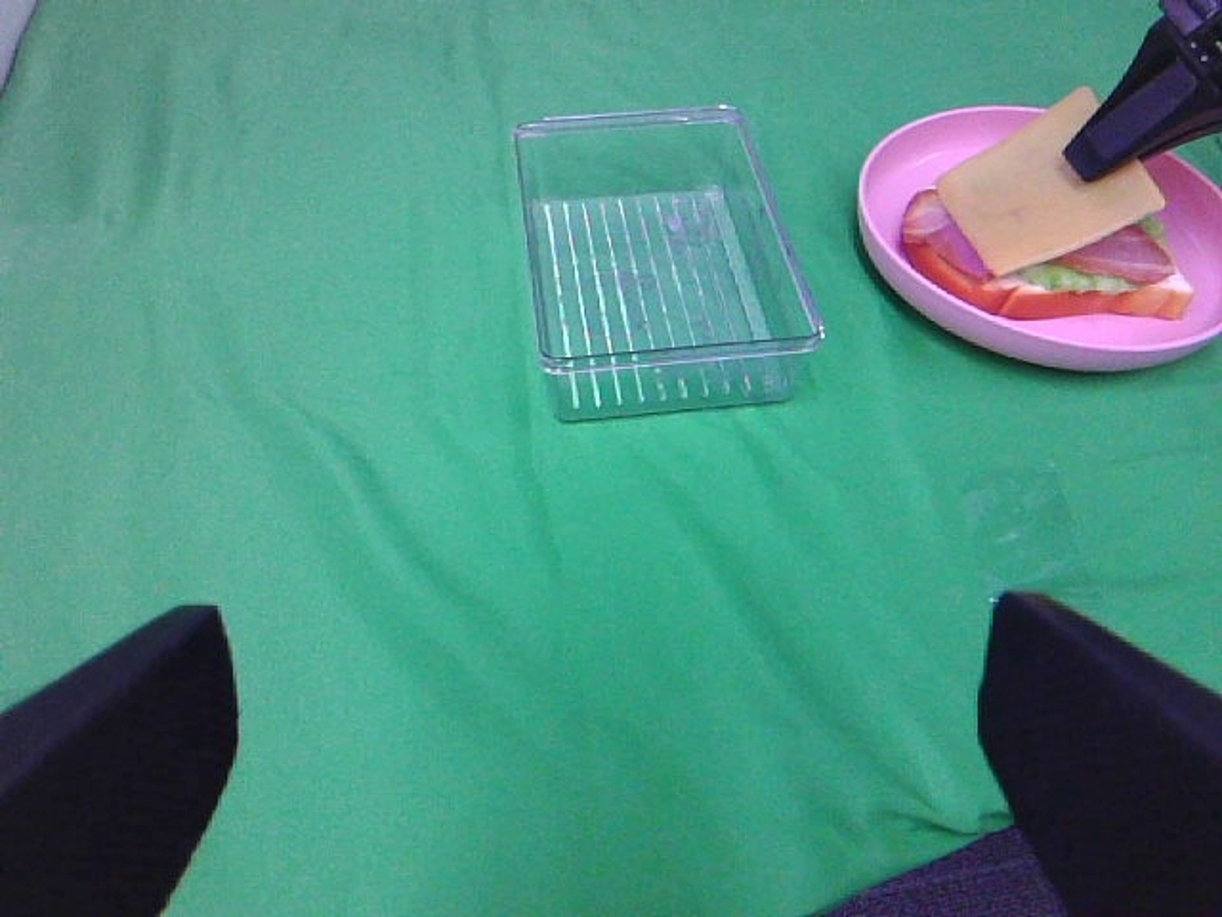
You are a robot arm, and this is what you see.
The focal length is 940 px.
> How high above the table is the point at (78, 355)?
0.0 cm
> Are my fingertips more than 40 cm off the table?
no
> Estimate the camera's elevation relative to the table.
35.8 cm
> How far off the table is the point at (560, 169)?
1.7 cm
